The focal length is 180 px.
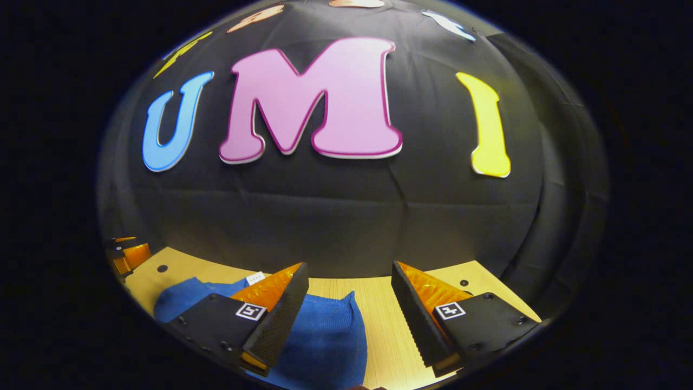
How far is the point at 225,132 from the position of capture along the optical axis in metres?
0.266

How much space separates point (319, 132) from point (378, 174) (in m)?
0.131

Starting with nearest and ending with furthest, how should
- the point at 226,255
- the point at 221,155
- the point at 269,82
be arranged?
the point at 269,82 → the point at 221,155 → the point at 226,255

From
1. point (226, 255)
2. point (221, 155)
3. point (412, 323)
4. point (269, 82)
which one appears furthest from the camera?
point (226, 255)

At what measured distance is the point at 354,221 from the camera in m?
0.330

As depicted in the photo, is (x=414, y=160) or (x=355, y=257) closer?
(x=414, y=160)

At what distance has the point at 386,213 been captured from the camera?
1.060 ft

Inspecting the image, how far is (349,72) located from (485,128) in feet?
1.067

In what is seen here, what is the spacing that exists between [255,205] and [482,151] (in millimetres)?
503

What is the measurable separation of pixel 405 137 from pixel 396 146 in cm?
2.8

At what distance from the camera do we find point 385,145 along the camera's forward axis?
0.920 ft

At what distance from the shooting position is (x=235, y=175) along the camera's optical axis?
29.5 centimetres

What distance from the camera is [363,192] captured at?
0.309m

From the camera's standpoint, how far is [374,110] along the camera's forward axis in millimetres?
264

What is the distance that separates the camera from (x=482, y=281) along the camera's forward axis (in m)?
0.305

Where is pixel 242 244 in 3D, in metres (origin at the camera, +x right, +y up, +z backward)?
(-0.260, -0.126, -0.356)

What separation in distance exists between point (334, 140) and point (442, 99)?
243mm

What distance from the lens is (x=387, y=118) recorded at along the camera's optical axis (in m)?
0.265

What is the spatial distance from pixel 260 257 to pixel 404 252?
34.9 centimetres

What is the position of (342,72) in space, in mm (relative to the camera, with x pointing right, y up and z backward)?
(-9, 269, -242)

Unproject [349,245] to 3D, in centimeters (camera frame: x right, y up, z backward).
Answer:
(0.3, -11.0, -35.1)

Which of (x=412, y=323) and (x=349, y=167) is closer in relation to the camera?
(x=412, y=323)
